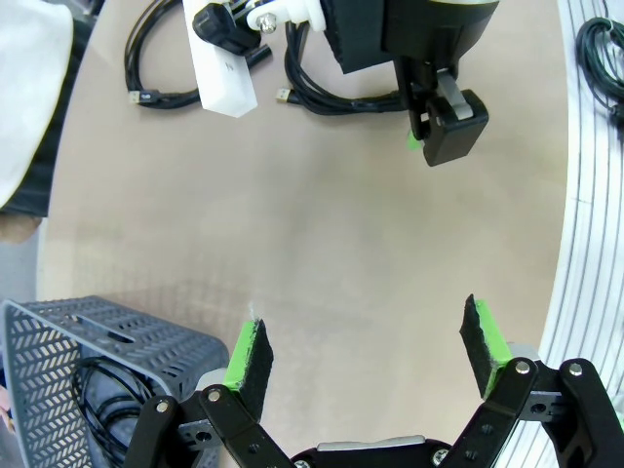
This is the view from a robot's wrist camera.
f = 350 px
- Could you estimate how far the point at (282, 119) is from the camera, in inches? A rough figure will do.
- Around 13 inches
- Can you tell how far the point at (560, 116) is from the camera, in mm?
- Around 283 millimetres
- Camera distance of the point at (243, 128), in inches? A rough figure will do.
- Around 13 inches
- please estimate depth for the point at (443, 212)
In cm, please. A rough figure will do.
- Around 30 centimetres
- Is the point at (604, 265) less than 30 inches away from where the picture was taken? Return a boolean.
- True
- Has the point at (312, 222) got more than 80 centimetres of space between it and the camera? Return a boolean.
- False
